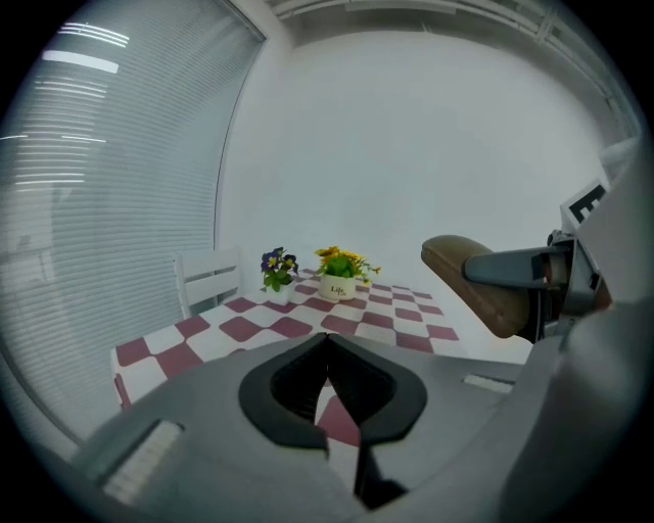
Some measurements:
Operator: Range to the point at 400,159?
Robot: 58.4 centimeters
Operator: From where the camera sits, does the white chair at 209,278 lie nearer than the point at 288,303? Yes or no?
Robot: no
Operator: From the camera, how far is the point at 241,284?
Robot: 86.5 centimeters
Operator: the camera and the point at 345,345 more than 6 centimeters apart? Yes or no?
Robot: yes
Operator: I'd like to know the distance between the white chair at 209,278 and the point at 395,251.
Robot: 88.2 centimeters
